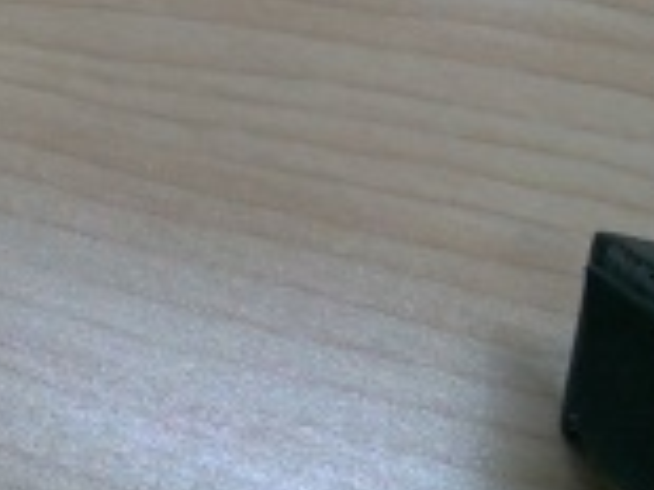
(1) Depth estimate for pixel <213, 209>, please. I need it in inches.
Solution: Its depth is about 4.6 in.
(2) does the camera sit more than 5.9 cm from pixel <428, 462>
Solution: Yep.
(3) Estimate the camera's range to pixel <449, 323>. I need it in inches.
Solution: That's 4.5 in.
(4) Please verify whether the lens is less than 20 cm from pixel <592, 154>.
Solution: Yep.
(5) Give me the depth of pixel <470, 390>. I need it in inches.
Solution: 4.4 in, roughly.
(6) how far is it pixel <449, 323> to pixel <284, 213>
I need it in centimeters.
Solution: ~2.4 cm
